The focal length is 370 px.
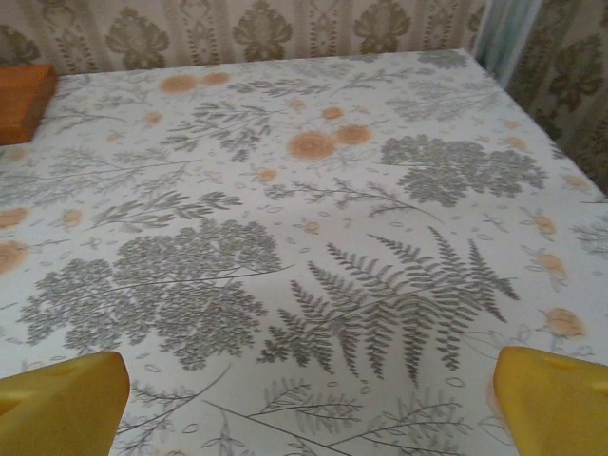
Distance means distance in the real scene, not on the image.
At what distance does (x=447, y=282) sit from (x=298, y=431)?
12.4 cm

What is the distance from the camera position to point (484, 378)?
0.624 feet

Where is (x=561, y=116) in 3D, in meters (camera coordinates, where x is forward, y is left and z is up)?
(0.386, -0.268, 0.117)

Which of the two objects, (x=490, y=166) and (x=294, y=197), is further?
(x=490, y=166)

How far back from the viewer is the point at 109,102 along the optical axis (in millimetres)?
374

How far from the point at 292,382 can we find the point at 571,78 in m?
0.402

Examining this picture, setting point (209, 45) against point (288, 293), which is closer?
point (288, 293)

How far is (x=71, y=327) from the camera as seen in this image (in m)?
0.211

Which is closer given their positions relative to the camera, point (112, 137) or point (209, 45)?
point (112, 137)

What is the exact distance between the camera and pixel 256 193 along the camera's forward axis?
28.3 cm

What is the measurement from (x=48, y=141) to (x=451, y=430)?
15.04 inches

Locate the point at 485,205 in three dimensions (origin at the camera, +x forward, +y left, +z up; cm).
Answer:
(27.4, -13.3, 1.6)

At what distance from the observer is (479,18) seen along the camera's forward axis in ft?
1.459

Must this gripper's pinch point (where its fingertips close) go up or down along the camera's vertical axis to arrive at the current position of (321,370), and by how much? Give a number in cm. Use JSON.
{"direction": "down", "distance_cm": 3.9}

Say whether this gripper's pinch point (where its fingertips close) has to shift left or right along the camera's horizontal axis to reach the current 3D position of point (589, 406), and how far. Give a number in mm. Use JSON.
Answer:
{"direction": "right", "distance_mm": 49}

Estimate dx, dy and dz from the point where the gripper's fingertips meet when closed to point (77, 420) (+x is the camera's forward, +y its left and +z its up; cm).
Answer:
(-1.8, 4.8, -0.4)

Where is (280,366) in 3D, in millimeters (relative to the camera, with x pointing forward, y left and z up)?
(195, 14, -73)

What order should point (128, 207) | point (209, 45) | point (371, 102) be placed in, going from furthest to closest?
point (209, 45) > point (371, 102) > point (128, 207)

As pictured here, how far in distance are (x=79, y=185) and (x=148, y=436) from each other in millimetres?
206

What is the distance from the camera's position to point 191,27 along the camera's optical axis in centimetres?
41.3

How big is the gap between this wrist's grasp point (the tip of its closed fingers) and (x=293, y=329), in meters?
0.119

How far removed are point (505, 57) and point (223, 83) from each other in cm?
33.6

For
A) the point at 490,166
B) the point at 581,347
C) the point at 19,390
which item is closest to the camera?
the point at 19,390

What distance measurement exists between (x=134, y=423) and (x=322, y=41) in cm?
42.7

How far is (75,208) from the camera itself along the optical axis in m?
0.274

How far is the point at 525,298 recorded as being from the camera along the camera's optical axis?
0.221m

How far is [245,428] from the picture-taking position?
0.576ft
